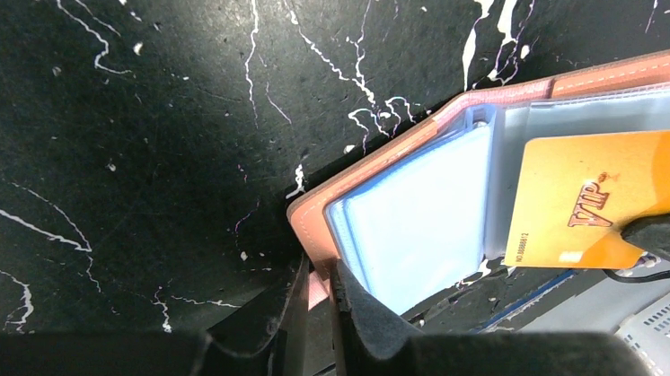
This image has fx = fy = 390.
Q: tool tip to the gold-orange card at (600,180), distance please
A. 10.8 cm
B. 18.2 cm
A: A. 10.8 cm
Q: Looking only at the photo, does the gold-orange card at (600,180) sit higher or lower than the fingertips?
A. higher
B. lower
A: A. higher
